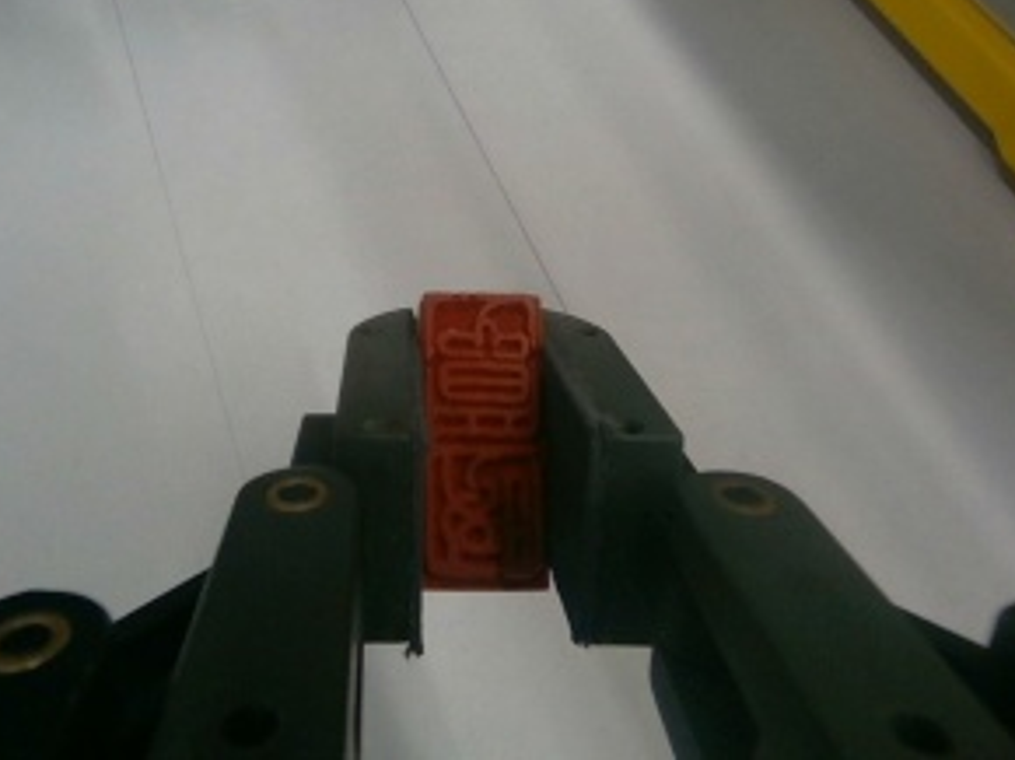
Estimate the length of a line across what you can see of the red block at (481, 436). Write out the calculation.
True size ≈ 3.7 cm
Endpoints: (478, 294), (486, 589)
Size in the image = sqrt((486 - 478)^2 + (589 - 294)^2) = 295 px
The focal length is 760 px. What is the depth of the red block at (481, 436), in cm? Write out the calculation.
Depth = focal length * true size / size in the image = 760 * 3.7 / 295 = 9.5 cm
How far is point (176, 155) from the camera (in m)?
0.221
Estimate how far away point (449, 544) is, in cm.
9.2
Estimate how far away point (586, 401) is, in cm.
8.2
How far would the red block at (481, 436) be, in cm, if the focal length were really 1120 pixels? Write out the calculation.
Depth = focal length * true size / size in the image = 1120 * 3.7 / 295 = 14.0 cm
